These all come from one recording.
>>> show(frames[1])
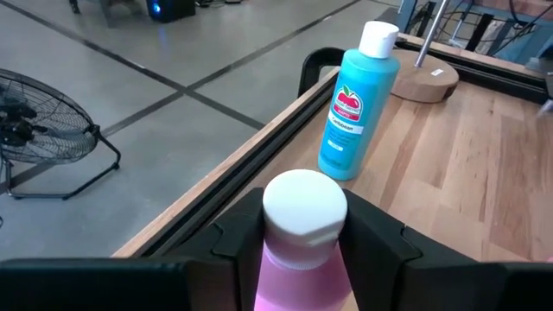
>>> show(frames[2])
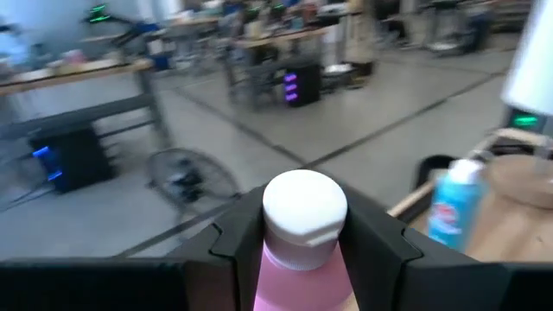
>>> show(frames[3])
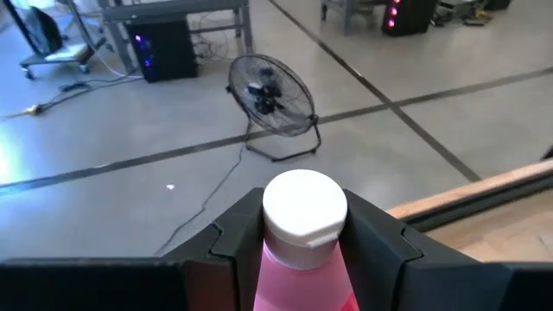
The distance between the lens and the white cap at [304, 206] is 86mm.
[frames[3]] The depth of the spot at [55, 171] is 1703mm.
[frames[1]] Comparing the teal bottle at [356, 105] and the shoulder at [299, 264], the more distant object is the teal bottle.
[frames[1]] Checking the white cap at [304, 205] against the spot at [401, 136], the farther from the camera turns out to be the spot at [401, 136].
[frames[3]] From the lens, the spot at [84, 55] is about 2676mm away.
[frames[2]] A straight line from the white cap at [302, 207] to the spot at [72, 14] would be 4854mm long.
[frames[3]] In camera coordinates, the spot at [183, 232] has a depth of 1348mm.
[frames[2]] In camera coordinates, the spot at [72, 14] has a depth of 3634mm.
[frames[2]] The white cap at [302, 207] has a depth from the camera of 86mm.
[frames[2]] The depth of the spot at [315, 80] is 3637mm.
